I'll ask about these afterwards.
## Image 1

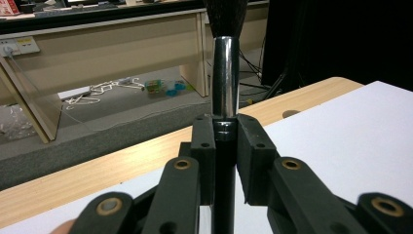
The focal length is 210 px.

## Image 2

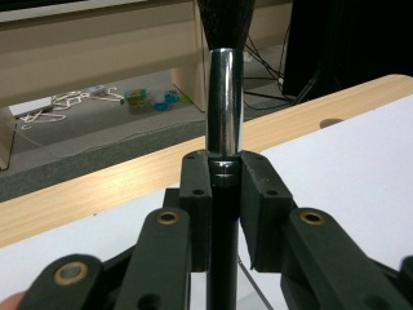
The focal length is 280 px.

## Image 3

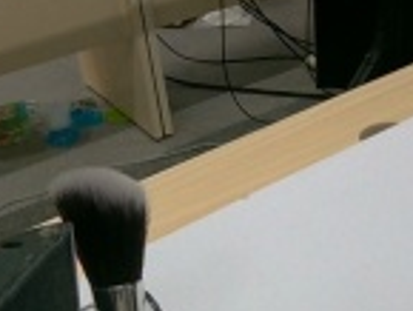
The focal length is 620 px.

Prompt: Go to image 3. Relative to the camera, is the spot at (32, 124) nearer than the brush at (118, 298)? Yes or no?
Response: no

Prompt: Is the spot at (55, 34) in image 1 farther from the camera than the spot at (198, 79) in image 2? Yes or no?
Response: no

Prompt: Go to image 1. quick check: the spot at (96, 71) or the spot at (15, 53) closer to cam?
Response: the spot at (15, 53)

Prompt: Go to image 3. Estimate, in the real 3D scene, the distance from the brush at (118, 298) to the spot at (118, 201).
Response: 0.03 meters

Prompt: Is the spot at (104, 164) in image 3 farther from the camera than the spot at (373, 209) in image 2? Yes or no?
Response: yes

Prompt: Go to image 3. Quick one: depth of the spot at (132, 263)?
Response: 0.18 meters

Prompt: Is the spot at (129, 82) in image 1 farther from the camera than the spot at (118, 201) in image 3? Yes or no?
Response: yes

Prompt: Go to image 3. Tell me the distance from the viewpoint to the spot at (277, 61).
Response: 2.20 meters

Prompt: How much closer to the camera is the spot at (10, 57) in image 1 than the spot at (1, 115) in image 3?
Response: 0.82 meters

